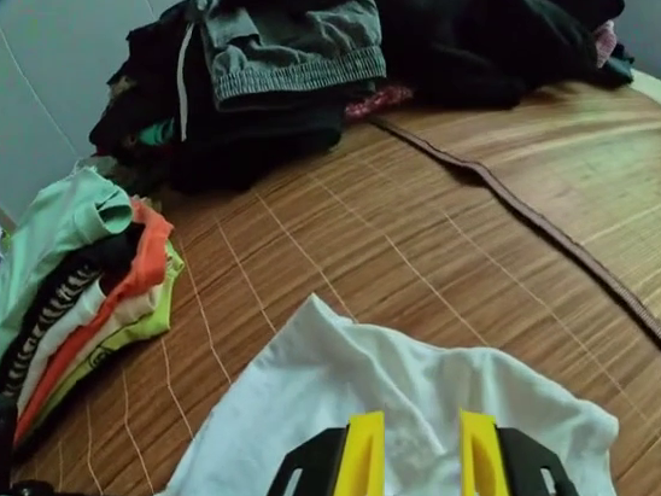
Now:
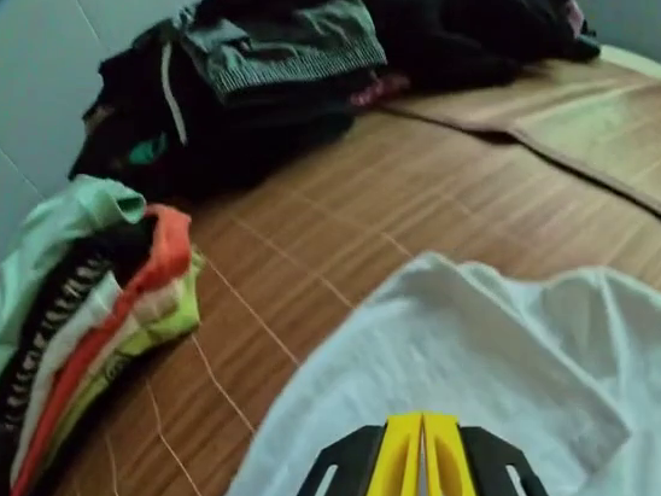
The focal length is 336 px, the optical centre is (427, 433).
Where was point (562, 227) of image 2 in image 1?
[496, 283]
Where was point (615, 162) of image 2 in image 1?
[583, 214]
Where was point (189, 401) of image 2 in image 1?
[152, 398]
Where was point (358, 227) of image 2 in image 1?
[309, 260]
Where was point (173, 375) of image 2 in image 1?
[142, 373]
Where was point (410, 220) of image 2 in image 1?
[353, 261]
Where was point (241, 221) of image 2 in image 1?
[222, 228]
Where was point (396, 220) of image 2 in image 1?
[341, 258]
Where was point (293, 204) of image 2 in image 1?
[266, 221]
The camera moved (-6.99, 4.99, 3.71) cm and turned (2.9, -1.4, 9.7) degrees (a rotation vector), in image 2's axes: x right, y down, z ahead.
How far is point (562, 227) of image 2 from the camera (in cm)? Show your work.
Match in image 1: (496, 283)
Lens distortion: too large to triangulate
Estimated depth ≈ 22.6 cm
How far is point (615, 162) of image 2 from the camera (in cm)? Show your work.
Match in image 1: (583, 214)
Lens distortion: too large to triangulate
Estimated depth ≈ 25.1 cm
